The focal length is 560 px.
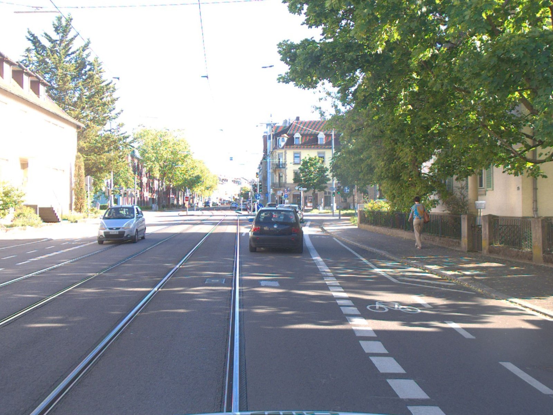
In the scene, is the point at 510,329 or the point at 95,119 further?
the point at 95,119

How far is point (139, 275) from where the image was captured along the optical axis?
1208 cm

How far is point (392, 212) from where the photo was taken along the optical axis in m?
26.4

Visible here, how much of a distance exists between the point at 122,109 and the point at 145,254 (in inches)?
1457

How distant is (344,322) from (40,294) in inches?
219

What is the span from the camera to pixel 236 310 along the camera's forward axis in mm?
8220

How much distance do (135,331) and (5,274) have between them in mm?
7301

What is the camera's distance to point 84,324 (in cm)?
715

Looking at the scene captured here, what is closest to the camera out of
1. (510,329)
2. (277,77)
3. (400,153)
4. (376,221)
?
(510,329)

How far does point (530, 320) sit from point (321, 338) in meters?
3.38

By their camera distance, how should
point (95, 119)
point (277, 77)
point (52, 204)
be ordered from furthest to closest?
point (95, 119), point (52, 204), point (277, 77)

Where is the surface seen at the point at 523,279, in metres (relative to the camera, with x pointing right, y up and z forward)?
(4.98, -1.38, 11.35)

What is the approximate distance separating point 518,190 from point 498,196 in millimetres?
1555

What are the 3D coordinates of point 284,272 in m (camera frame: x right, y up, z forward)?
(0.17, -1.40, 12.55)

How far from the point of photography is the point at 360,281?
37.2 ft

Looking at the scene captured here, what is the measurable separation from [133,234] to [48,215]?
1701 centimetres

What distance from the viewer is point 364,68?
12.5 metres

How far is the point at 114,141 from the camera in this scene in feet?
162

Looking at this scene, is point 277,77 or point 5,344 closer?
point 5,344

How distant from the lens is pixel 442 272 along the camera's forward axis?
42.4ft

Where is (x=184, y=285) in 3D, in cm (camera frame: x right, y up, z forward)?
(-174, -140, 1045)

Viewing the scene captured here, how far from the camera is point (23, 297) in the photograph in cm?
918

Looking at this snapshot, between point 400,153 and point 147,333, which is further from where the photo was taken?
point 400,153
